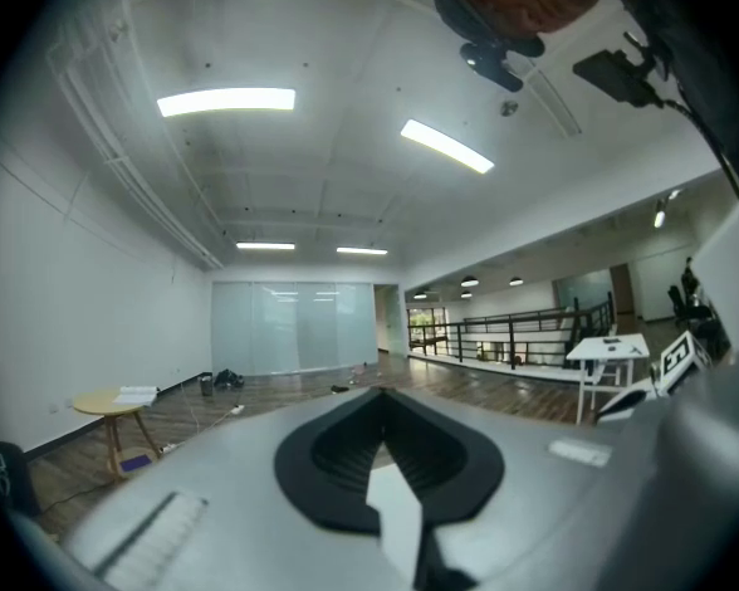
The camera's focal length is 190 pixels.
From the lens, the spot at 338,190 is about 3.24 m away.
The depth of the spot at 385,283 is 5.30 m.
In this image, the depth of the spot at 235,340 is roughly 3.76 m.
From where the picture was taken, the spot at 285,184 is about 2.91 m away.
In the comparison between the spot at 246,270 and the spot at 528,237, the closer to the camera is the spot at 528,237.
